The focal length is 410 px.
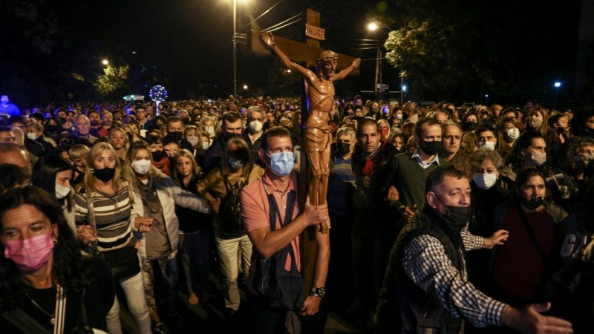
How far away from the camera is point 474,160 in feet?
14.3

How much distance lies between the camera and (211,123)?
973 cm

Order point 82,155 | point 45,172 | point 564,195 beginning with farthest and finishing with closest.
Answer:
point 82,155, point 564,195, point 45,172

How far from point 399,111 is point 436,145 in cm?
827

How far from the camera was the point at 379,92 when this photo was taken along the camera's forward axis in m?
24.7

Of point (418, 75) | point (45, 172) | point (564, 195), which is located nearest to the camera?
point (45, 172)

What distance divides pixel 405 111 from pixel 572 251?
25.5 ft

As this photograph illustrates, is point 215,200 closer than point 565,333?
No

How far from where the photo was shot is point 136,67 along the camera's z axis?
64.4m

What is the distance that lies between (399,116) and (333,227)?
744 centimetres

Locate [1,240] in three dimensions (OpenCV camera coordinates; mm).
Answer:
(-1497, 370, 2098)

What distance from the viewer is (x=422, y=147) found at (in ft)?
14.4

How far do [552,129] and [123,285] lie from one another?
6.97 m

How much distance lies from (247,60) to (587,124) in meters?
63.1

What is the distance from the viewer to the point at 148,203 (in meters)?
4.43

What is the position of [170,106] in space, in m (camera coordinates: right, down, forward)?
(-5.66, -2.71, 18.53)

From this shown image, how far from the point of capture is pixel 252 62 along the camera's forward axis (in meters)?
65.7

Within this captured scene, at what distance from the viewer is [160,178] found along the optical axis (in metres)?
4.62

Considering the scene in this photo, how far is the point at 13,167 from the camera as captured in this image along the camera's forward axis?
10.5 feet

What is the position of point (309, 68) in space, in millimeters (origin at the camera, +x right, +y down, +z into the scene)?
(88, -709, 2988)

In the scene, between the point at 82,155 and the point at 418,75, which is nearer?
the point at 82,155

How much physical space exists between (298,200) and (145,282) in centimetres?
254

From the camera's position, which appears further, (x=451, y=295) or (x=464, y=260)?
(x=464, y=260)
